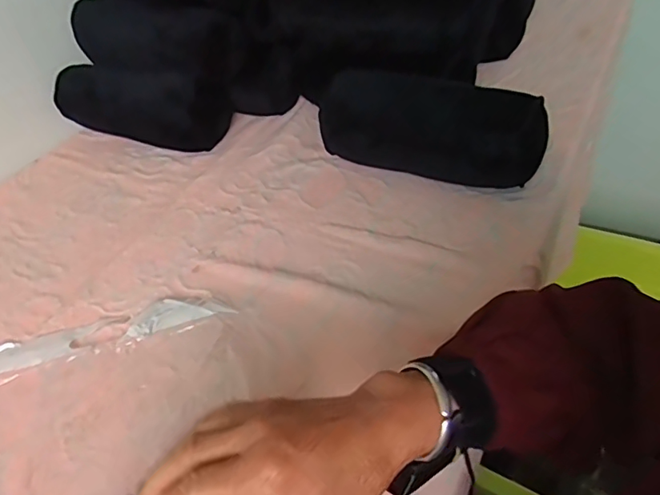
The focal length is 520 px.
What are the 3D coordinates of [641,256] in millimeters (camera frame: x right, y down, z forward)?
(581, 17, 965)

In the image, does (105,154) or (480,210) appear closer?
(480,210)

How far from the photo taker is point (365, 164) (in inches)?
28.59

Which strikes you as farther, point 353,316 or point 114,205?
point 114,205

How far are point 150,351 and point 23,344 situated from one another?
15.8cm

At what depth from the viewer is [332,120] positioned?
0.708 metres

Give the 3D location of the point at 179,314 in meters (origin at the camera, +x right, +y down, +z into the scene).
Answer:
(-0.163, 0.072, 0.559)

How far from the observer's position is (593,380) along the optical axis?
0.309 m

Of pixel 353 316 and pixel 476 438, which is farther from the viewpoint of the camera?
pixel 353 316

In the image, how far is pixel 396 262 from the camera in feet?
1.961

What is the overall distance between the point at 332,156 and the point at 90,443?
473mm

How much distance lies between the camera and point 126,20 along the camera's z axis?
796 millimetres

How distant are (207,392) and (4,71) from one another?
2.459ft

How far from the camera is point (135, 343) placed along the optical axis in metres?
0.541

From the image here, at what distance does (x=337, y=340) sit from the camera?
0.530m

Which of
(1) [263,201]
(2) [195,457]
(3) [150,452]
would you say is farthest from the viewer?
(1) [263,201]

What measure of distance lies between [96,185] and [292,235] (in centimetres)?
34.3

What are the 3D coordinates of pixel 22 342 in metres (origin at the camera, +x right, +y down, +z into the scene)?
(-0.342, 0.105, 0.573)

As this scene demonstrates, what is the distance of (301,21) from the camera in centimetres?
80.1

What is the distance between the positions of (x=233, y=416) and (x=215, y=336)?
0.229m

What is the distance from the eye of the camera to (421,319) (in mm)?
523

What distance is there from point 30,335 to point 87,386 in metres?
0.121

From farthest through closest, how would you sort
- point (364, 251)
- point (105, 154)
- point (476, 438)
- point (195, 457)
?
point (105, 154), point (364, 251), point (476, 438), point (195, 457)
